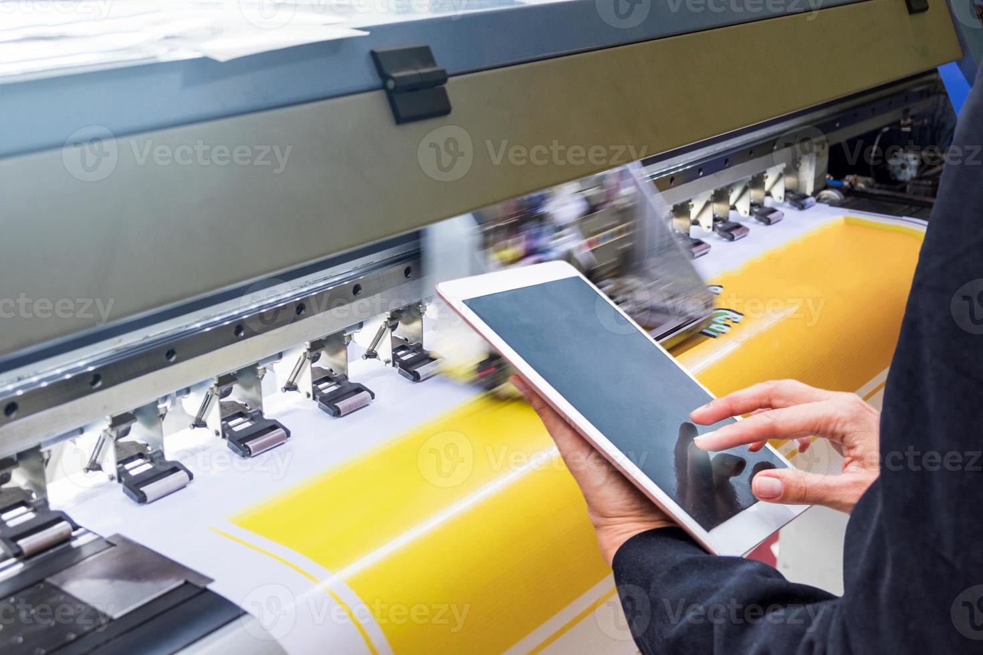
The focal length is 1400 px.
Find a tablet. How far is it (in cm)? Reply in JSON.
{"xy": [620, 398], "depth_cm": 78.7}
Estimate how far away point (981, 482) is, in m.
0.57
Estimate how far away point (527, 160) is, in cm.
97.1
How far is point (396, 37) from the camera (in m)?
0.92
